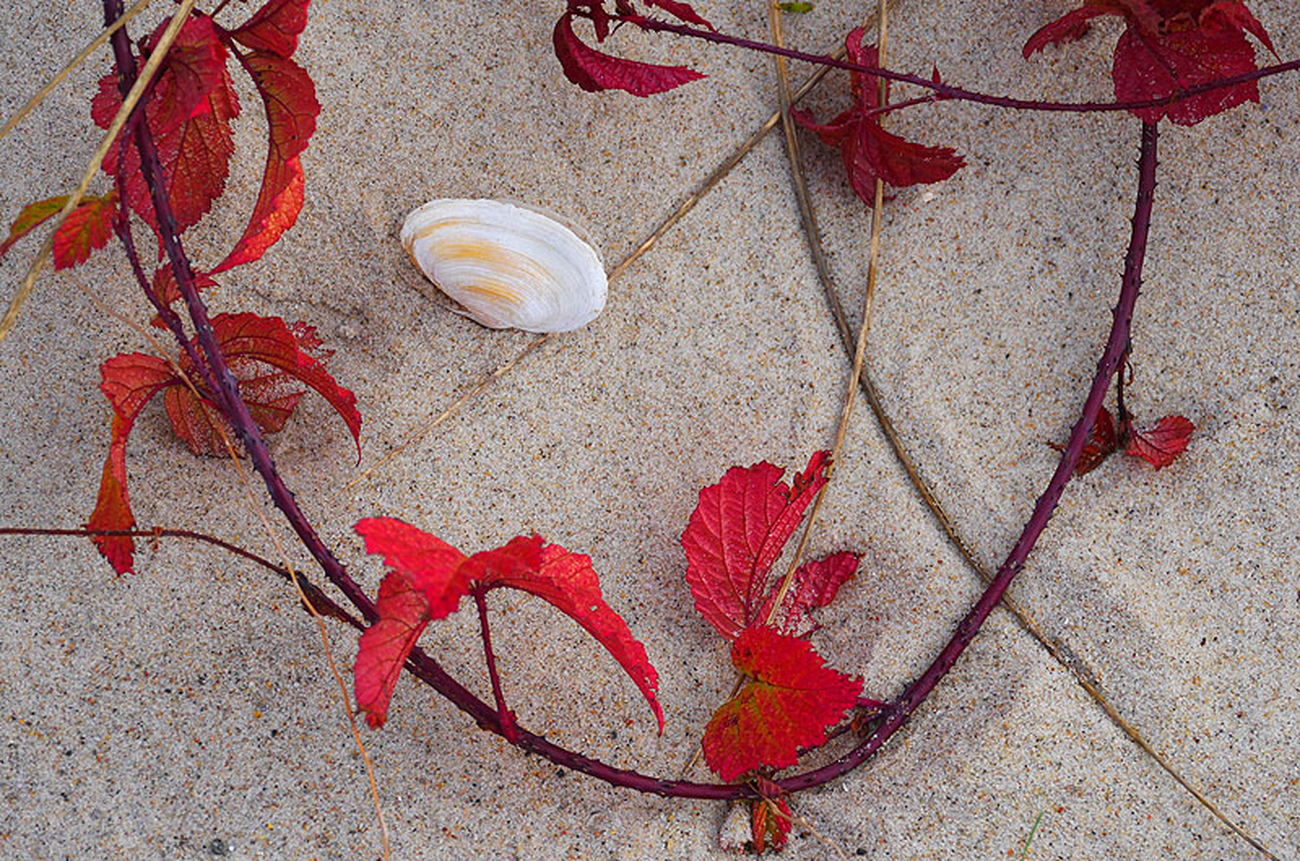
Next: overall length of the white seashell. Use mm. Number only.
63
Camera-to-white seashell range? Use mm. Number only.
399
How far from the camera would you say the red leaf located at (125, 408) is? Use mm. Number only.
351
